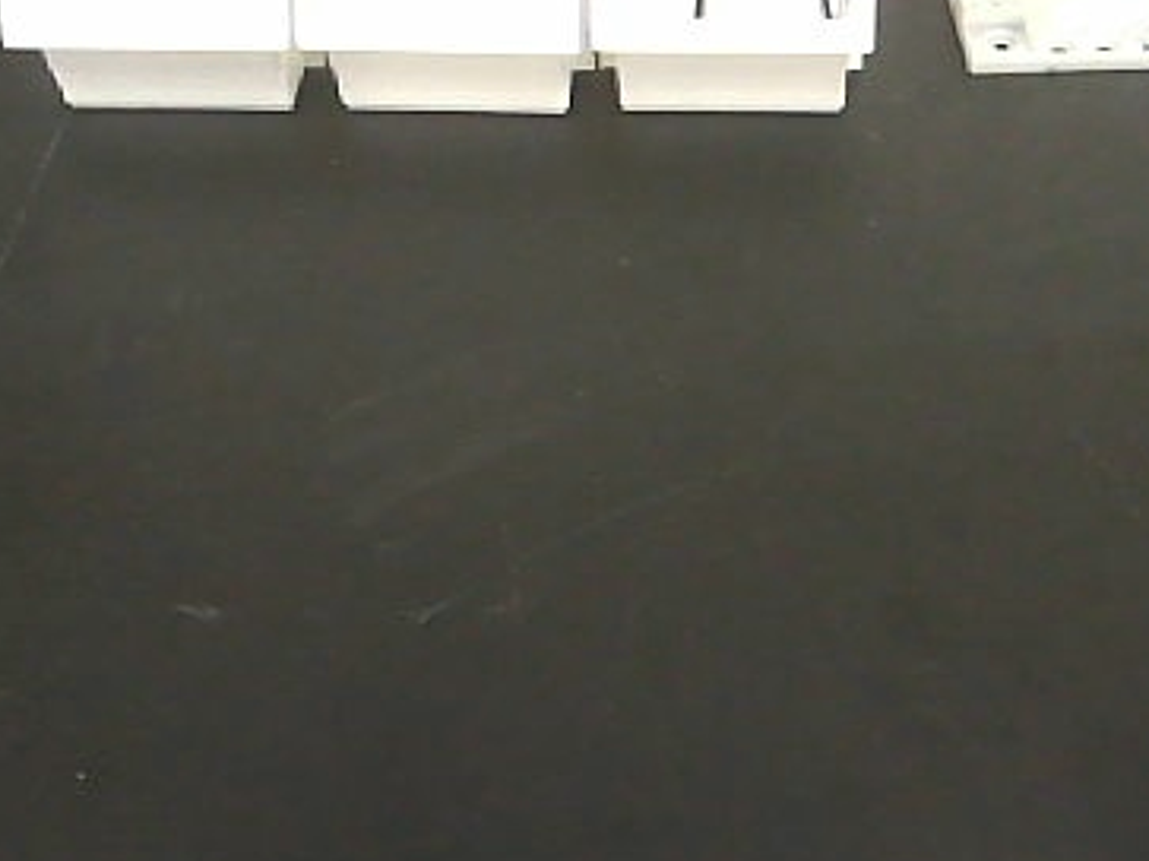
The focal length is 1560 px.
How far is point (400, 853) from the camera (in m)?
0.591
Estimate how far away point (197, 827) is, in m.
0.596
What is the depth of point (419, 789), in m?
0.608
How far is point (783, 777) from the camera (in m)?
0.614
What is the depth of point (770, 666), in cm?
65.2
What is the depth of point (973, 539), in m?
0.693
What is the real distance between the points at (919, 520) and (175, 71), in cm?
51.2
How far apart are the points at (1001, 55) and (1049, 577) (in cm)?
41.3
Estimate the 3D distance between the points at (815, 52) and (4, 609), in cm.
50.5
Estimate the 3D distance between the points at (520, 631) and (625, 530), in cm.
7.3
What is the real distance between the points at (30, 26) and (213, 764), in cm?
47.3
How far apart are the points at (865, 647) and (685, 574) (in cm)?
8.6
